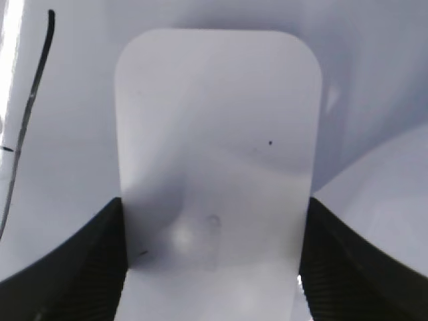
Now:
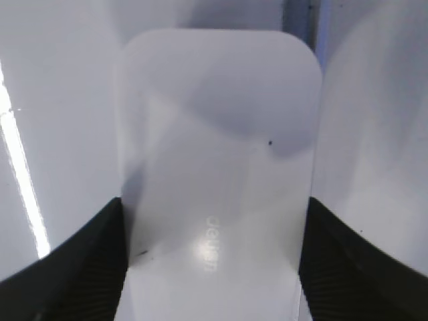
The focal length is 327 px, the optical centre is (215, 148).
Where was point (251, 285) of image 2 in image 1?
out of view
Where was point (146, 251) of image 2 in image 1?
moved
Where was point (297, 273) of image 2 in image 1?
moved
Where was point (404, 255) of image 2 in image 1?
out of view
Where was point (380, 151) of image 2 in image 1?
out of view
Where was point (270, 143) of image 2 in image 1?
moved
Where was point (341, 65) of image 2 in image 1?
out of view
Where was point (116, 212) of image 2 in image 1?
on the gripper
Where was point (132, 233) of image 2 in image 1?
moved
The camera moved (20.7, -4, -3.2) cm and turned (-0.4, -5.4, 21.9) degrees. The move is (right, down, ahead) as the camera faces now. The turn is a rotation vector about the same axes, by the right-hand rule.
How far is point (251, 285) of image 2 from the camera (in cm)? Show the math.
Same point in image 1: out of view, so can't triangulate
Estimated depth ~ 12.0 cm
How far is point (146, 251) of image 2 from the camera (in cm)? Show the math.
Same point in image 1: it moved, so can't triangulate
Estimated depth ~ 11.4 cm
